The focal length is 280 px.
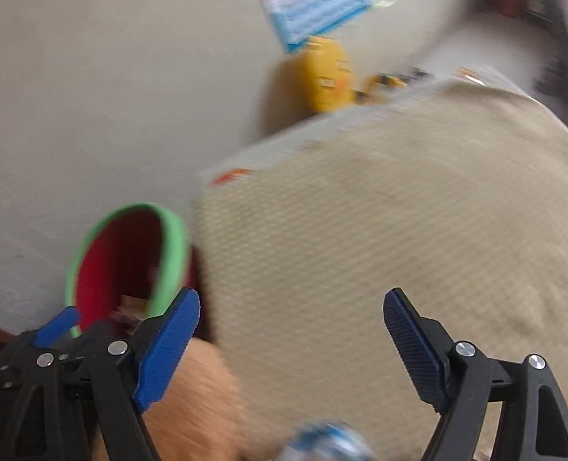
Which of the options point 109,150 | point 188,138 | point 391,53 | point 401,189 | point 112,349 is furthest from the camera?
point 391,53

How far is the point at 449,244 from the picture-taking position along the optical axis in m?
0.237

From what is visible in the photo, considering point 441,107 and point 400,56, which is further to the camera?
point 400,56

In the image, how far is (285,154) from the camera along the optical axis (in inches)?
14.33

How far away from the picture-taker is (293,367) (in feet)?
0.765

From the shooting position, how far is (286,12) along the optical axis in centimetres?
53.7

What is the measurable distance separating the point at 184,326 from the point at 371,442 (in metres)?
0.197

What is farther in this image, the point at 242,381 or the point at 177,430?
the point at 242,381

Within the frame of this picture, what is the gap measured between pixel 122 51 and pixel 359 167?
0.467m

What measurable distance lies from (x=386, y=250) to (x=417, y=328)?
0.187m

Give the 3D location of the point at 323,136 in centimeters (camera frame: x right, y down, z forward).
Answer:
(5.3, -12.6, 35.9)

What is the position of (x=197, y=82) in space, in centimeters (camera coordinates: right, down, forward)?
(-18.7, -31.6, 51.8)

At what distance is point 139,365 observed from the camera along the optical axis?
0.065 meters

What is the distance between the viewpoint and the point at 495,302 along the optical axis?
7.67 inches

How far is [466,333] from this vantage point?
19.5 cm

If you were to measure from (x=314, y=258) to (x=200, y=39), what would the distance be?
1.648ft

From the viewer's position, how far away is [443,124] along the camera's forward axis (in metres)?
0.304

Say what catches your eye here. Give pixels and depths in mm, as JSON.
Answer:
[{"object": "checked cloth", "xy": [404, 232], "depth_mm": 260}, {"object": "yellow toy", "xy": [327, 72], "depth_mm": 636}]
